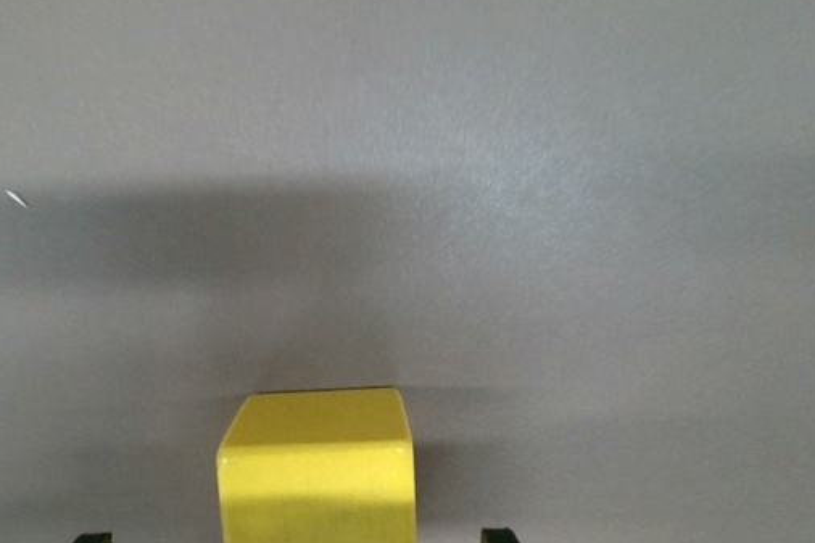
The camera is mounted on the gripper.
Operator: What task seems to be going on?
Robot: Picking up or placing a block
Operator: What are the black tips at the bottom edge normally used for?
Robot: They look like gripper fingertips, which are used to grasp and hold objects.
Operator: my fingertips and the yellow block near (318, 509): how far apart?
Robot: 1.4 cm
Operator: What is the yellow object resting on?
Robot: The yellow block is on a plain grey surface.
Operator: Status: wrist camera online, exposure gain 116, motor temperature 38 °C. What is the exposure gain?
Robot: 116
